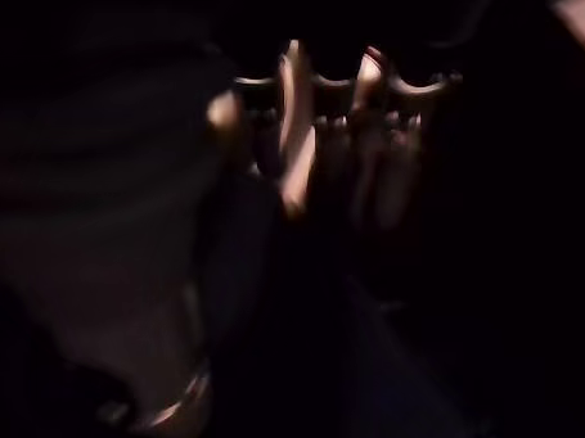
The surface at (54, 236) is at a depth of 0.07 m.
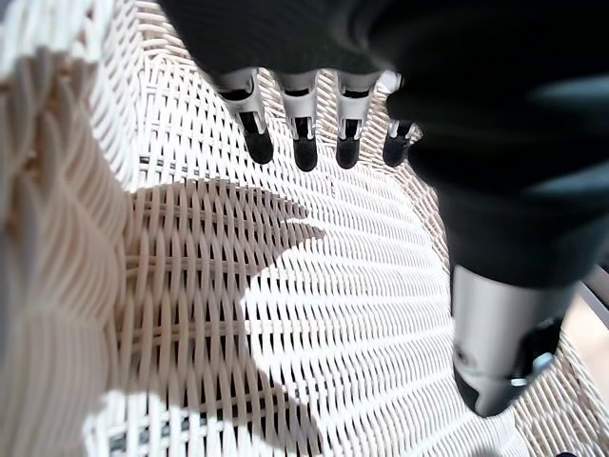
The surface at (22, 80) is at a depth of 0.06 m.
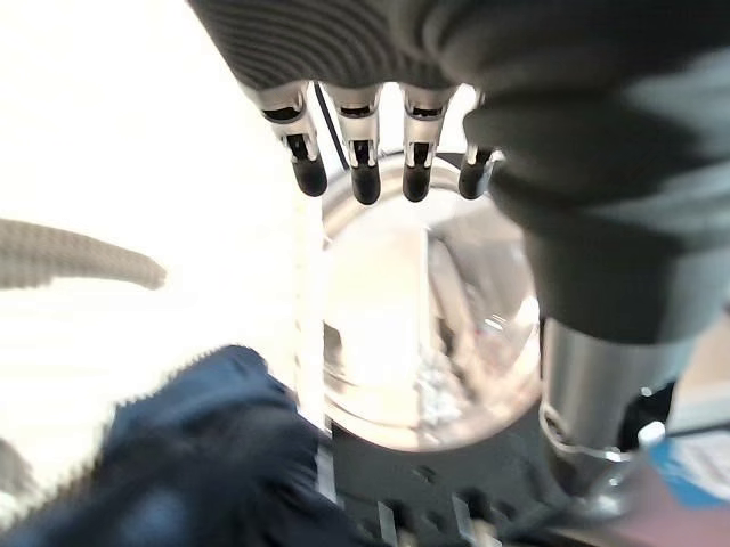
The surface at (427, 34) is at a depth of 0.06 m.
